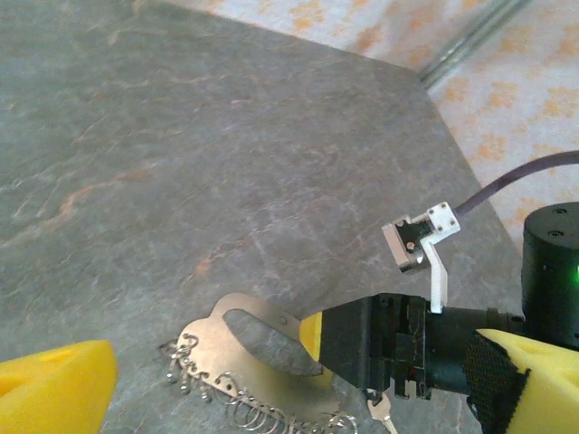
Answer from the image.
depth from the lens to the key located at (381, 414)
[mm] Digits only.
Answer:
322
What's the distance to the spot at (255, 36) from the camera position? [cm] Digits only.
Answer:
49.9
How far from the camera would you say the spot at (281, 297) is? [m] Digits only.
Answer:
0.329
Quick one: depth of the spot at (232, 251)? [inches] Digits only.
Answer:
12.7
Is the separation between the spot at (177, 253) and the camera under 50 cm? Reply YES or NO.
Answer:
YES
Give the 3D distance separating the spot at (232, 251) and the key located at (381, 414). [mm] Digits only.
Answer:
202
